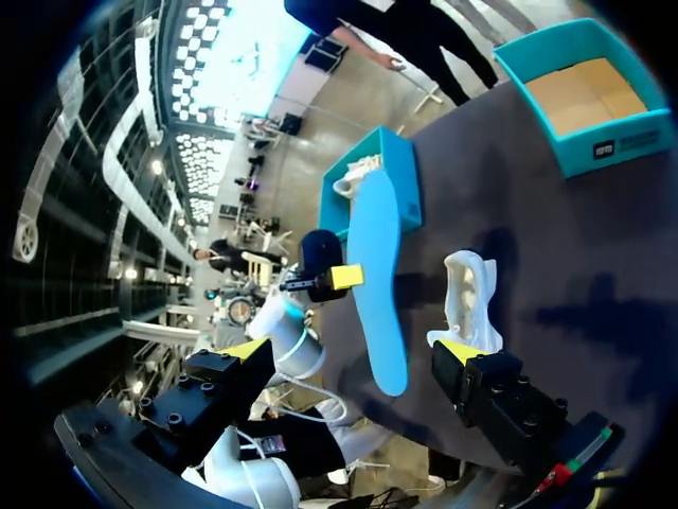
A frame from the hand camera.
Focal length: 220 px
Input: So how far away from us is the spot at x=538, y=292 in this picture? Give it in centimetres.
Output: 32.2 cm.
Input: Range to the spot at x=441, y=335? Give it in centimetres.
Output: 36.1 cm.
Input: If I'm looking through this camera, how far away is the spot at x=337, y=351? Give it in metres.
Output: 0.884 m.
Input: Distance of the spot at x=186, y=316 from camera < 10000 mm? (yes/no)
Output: Yes.
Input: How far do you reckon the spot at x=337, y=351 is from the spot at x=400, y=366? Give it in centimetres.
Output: 74.0 cm.
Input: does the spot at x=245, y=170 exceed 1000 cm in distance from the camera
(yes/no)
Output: No.
